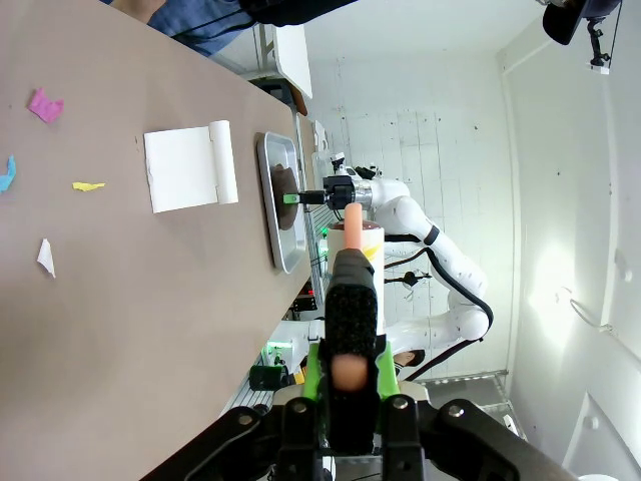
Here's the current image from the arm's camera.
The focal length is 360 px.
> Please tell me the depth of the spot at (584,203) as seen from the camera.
Approximately 2183 mm
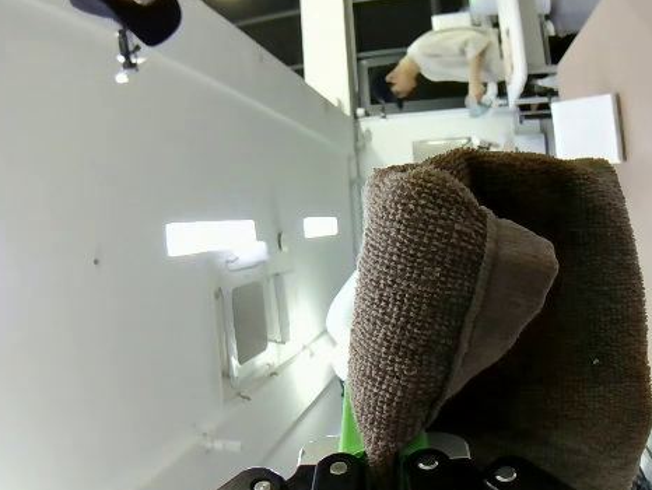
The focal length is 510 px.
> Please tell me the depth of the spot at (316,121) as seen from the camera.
Approximately 5112 mm
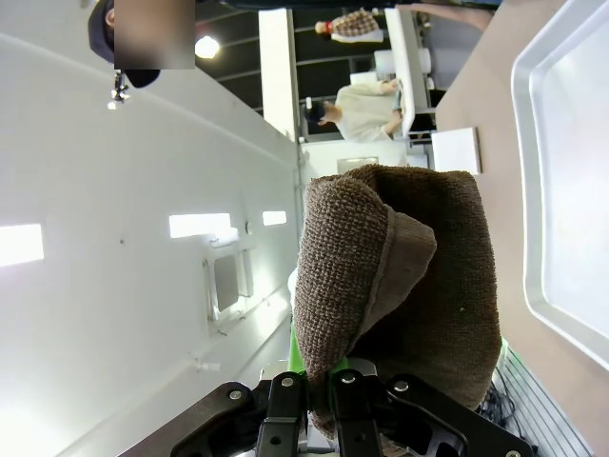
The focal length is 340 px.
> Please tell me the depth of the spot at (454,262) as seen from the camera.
Approximately 133 mm
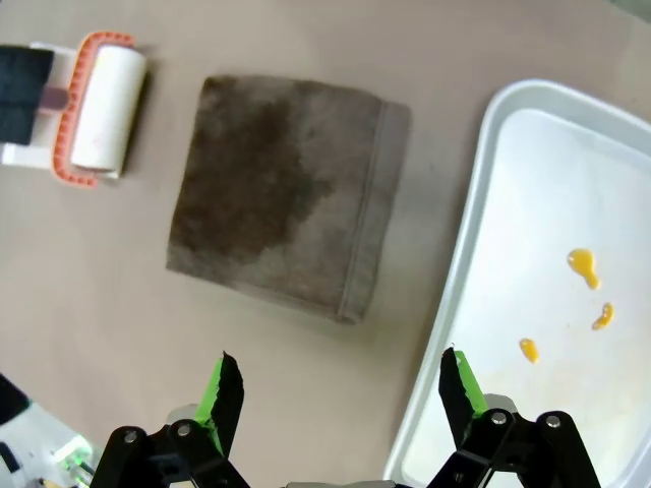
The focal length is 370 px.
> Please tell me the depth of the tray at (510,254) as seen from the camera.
Approximately 246 mm
